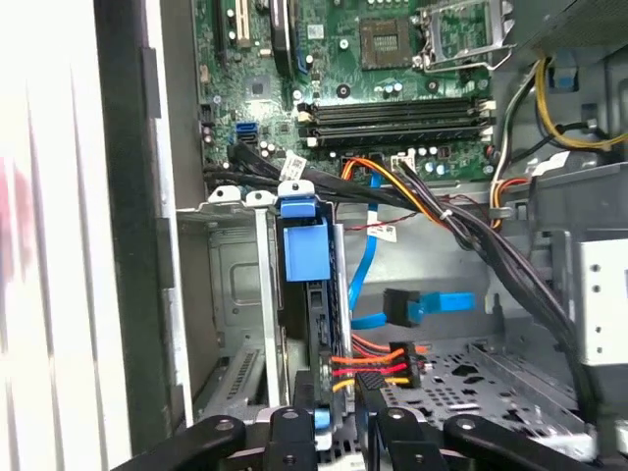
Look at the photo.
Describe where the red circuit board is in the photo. The circuit board is green, at the top
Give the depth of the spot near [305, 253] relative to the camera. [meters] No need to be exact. 0.19
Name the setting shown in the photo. Inside an open desktop computer case
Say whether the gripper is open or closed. Partly open, with a gap between the fingers
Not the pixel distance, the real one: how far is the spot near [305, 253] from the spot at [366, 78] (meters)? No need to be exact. 0.20
